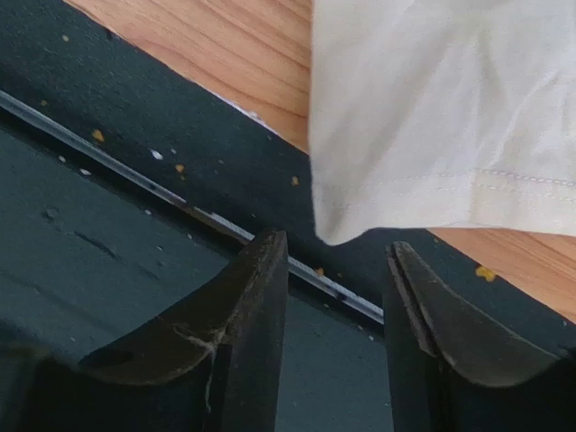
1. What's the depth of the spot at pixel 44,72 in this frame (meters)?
0.180 meters.
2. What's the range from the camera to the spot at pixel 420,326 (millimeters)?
89 millimeters.
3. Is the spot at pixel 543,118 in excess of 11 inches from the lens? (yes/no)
No.
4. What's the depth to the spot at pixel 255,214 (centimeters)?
19.7 centimeters.
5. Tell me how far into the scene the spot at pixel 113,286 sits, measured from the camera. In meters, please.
0.186 meters.
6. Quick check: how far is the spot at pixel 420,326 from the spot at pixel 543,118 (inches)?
4.1 inches.
